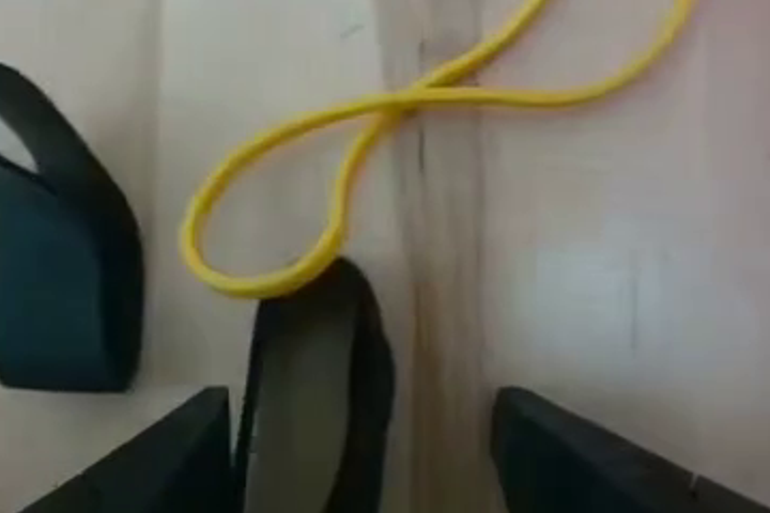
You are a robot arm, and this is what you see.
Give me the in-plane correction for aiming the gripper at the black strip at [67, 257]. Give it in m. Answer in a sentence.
To line the gripper up with the black strip at [67, 257], it should move 0.045 m left and 0.026 m up.
